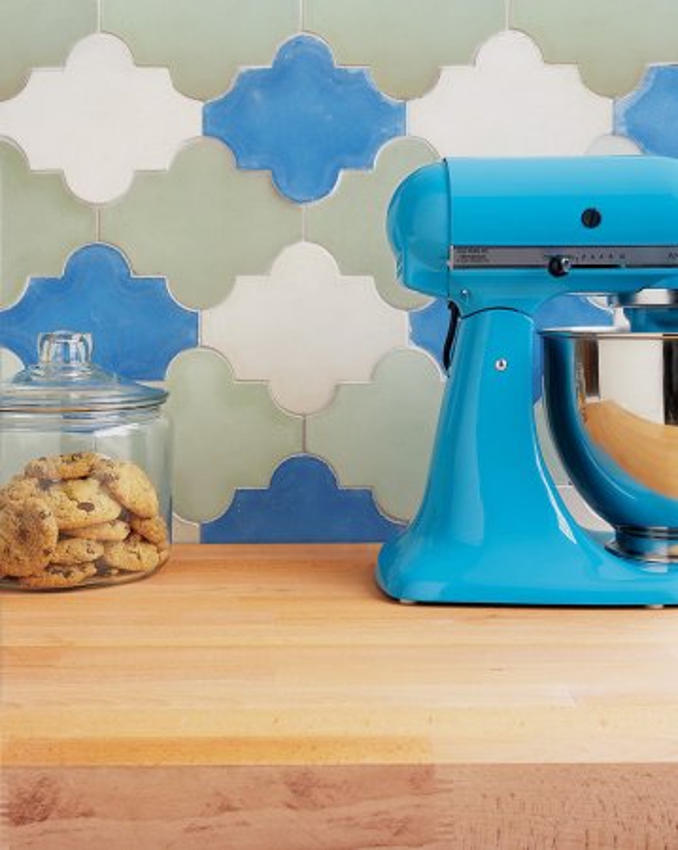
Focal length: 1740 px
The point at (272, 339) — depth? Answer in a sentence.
The camera is separated from the point at (272, 339) by 1.55 metres.
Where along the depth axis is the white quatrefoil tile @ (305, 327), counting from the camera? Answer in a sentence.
Measured from the camera, the white quatrefoil tile @ (305, 327) is 1.55 metres away.
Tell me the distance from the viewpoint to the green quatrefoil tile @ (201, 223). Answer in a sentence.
From the viewpoint of this photo, the green quatrefoil tile @ (201, 223) is 1.55 metres away.
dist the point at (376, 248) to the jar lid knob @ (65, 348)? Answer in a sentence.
The real-world distance between the point at (376, 248) and the jar lid knob @ (65, 348) is approximately 0.30 metres.
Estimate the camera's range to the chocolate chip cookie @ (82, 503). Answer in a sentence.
The estimated depth of the chocolate chip cookie @ (82, 503) from the camera is 1.36 metres.
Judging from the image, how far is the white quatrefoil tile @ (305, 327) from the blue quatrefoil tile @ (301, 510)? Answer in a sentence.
The actual distance between the white quatrefoil tile @ (305, 327) and the blue quatrefoil tile @ (301, 510) is close to 0.17 metres.
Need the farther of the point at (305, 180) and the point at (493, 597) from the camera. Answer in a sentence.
From the camera's viewpoint, the farther of the point at (305, 180) and the point at (493, 597) is the point at (305, 180).
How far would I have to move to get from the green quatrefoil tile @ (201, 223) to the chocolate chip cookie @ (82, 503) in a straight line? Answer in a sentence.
The distance of the green quatrefoil tile @ (201, 223) from the chocolate chip cookie @ (82, 503) is about 0.32 metres.
